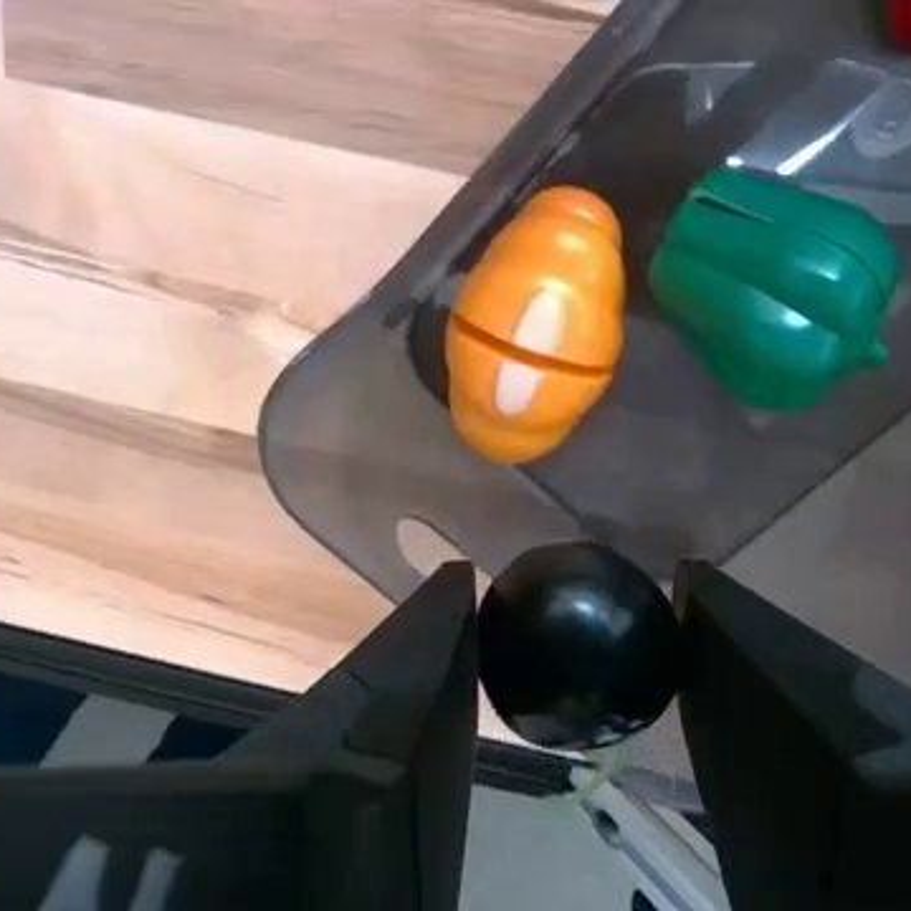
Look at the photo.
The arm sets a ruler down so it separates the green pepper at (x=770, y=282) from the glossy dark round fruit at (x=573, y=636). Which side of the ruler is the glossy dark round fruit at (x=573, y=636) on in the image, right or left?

left

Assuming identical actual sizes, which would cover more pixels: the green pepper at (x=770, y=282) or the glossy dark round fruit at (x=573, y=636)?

the glossy dark round fruit

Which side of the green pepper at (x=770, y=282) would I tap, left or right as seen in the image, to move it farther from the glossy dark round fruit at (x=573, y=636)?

left

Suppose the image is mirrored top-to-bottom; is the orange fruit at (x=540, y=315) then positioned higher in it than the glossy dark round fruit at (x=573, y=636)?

no

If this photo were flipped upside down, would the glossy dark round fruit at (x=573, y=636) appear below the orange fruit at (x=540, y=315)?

no

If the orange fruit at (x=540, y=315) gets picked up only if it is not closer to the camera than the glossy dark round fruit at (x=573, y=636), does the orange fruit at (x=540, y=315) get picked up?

yes

